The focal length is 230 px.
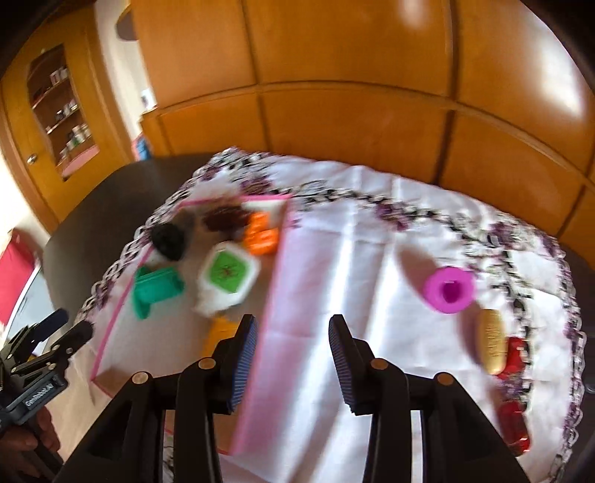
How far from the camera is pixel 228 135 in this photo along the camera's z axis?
0.513 metres

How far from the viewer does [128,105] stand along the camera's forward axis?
1.101 m

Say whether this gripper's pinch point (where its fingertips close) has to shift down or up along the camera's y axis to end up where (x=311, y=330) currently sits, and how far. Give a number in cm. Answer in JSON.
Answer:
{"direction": "down", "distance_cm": 3.2}

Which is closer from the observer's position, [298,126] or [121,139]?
[298,126]

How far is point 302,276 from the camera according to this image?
256mm

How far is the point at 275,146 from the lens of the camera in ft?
1.619

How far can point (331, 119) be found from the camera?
0.390 meters

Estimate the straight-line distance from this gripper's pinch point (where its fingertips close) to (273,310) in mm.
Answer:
106

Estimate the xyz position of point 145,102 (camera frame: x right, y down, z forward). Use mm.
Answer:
(-562, -605, 584)

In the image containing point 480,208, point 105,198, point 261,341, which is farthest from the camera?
point 105,198

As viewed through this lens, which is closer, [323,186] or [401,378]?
[401,378]

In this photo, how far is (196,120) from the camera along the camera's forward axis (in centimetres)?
50.7

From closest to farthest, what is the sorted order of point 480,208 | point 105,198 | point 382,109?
point 480,208 → point 382,109 → point 105,198

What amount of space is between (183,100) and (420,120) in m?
0.582

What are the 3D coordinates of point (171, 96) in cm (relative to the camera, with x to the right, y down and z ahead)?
(-34.2, -46.5, 45.7)

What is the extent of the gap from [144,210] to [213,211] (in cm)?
27.6

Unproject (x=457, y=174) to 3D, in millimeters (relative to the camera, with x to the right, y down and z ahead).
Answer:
(331, -172, 346)

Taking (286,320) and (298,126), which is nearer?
(286,320)

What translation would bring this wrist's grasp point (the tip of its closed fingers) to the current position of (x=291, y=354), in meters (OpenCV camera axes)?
(-0.002, 0.052, 0.072)

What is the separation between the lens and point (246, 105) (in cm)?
42.9

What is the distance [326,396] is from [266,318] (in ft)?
0.308

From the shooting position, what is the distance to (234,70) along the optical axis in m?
0.362

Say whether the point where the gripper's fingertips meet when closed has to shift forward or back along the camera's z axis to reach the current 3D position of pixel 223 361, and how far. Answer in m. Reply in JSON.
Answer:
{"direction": "back", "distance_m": 0.051}

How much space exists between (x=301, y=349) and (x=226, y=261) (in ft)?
0.362

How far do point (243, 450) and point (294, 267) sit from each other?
0.202m

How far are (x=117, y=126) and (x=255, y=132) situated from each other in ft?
5.667

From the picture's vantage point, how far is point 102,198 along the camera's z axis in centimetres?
54.7
